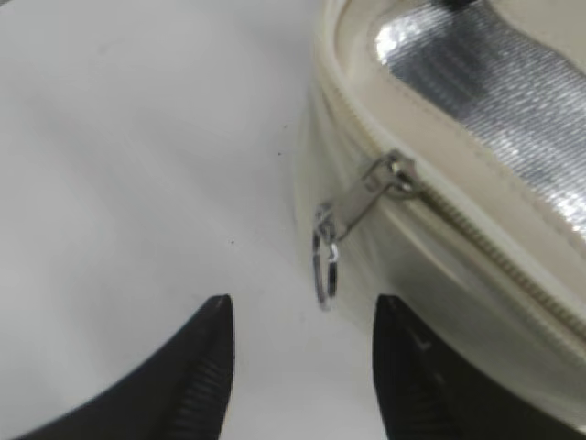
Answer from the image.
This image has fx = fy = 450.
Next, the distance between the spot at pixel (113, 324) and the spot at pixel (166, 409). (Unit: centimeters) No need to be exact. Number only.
18
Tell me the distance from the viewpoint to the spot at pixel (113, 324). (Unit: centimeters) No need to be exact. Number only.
23
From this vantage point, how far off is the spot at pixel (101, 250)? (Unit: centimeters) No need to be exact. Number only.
25
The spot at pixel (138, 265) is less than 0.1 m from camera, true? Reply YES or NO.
NO
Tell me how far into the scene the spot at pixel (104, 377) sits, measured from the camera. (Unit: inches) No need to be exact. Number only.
9
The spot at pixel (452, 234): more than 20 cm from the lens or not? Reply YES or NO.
NO
